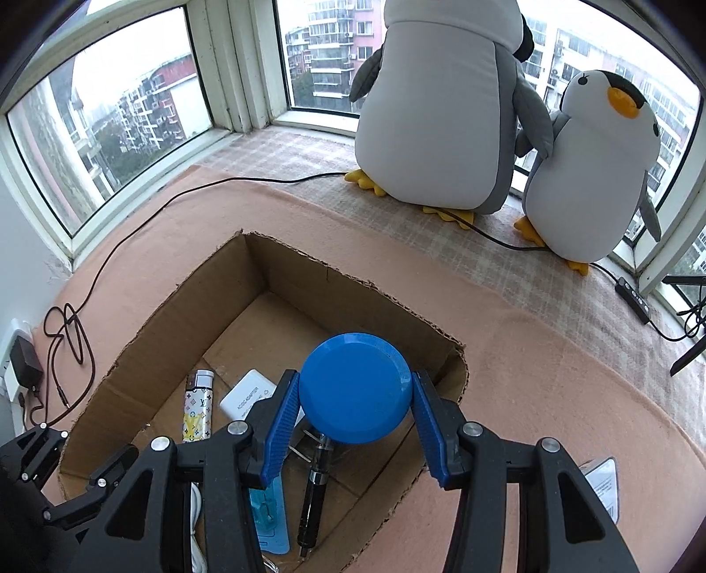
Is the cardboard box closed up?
No, it's open.

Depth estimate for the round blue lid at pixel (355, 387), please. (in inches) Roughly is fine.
4 in.

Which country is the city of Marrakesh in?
Marrakesh is in Morocco.

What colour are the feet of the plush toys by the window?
Yellow-orange.

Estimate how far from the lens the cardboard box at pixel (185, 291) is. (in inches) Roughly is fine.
6 in.

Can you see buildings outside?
Yes, there are several apartment buildings visible through the windows.

